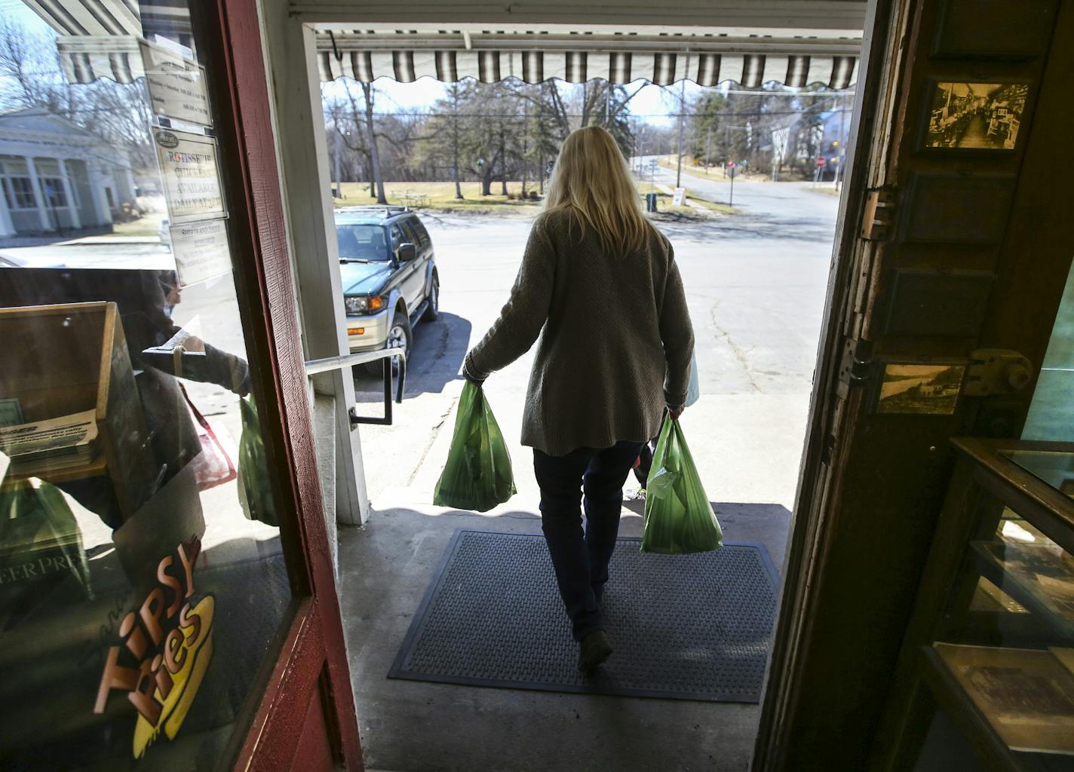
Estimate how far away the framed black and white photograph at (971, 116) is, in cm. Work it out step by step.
Edges: (929, 114), (1022, 117)
Real size: about 16.7 cm
Size in the image = sqrt((1022 - 929)^2 + (117 - 114)^2) = 93 px
Focal length: about 610 px
Distance = focal length * real size / size in the image = 610 * 16.7 / 93 = 109.5 cm
